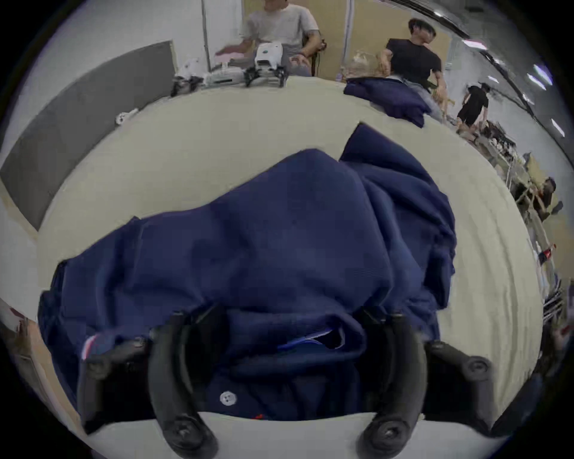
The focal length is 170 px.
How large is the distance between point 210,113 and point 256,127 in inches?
6.56

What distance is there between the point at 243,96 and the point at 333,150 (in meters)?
0.364

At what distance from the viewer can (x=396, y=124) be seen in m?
0.307

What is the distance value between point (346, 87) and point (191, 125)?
0.512 meters

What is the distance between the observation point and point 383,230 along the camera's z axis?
0.113m

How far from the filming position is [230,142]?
0.223 meters

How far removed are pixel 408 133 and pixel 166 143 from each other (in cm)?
51.7

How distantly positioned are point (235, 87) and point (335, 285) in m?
0.713

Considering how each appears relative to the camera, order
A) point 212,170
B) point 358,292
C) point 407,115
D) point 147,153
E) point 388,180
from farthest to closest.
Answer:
point 407,115
point 147,153
point 212,170
point 388,180
point 358,292

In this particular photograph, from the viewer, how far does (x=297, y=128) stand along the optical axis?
246 mm

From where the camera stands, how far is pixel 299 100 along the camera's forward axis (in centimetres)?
33.8

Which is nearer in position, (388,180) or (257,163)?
(388,180)

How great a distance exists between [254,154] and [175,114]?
0.398m

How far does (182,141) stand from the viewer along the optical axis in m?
0.239

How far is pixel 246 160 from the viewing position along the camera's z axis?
0.197 meters

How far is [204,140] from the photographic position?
0.765 feet

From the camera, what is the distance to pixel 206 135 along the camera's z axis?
24.1cm

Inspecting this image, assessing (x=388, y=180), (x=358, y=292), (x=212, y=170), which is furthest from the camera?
(x=212, y=170)

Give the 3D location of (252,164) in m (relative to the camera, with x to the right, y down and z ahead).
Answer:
(-0.042, -0.080, 0.193)

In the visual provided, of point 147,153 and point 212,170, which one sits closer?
point 212,170

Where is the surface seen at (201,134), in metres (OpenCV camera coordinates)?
(-0.151, -0.169, 0.245)

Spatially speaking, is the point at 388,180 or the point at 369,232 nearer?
the point at 369,232

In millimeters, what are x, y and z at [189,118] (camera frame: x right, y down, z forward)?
(-232, -268, 304)
